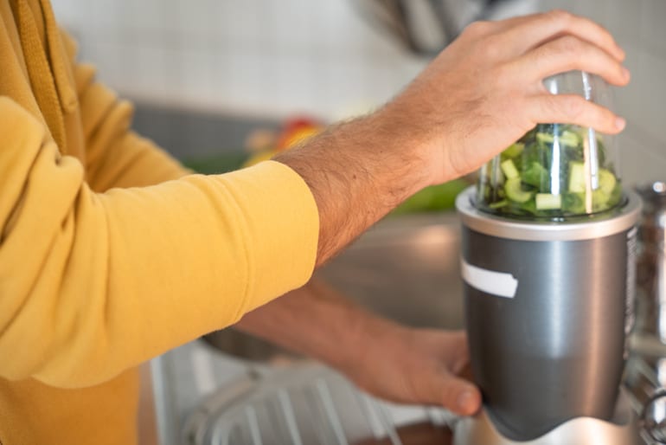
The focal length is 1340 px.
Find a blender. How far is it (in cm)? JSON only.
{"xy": [551, 286], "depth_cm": 91.7}
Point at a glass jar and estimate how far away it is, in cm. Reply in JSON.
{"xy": [555, 164], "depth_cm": 92.7}
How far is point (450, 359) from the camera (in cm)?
112.1
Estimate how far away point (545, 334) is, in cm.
92.8
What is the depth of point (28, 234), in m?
0.767
